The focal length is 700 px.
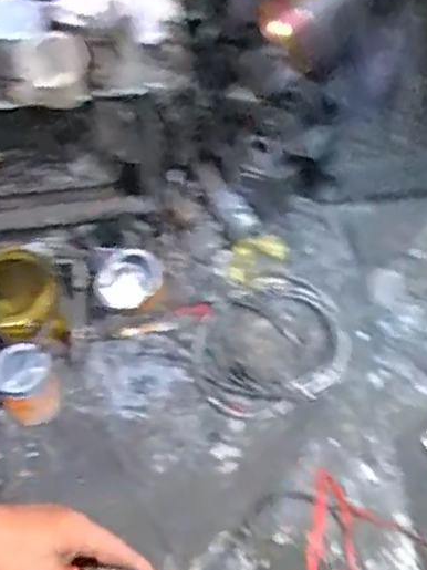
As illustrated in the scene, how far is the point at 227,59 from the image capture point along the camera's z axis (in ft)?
4.712

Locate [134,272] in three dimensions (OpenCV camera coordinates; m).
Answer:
(-0.166, -0.026, 1.471)

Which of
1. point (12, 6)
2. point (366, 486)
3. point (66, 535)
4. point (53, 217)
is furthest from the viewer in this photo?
point (53, 217)

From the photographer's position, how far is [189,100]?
58.36 inches

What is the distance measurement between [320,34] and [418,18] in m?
0.331

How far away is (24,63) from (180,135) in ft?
1.624

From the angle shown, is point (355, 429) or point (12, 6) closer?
point (12, 6)

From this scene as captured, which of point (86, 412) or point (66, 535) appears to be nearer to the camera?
point (66, 535)

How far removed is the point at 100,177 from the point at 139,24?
0.489 metres

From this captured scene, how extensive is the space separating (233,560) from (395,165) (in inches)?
35.37

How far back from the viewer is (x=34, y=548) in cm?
50.8

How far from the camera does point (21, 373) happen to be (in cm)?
141.5

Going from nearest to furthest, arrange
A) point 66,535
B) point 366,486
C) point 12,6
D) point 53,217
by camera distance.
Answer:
point 66,535, point 12,6, point 366,486, point 53,217

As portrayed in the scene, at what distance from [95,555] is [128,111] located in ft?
3.715

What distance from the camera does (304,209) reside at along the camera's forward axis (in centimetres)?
163.2

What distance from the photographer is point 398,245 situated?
164.2cm

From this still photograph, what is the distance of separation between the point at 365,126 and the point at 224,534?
2.823 ft

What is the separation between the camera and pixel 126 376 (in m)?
1.514

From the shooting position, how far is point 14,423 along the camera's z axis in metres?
1.460

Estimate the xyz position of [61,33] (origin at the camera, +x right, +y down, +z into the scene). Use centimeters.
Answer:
(-23.1, -38.1, 105.7)

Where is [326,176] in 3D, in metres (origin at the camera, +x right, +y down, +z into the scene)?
(0.252, -0.242, 1.573)

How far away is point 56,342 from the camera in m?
1.500

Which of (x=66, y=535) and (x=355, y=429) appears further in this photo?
(x=355, y=429)
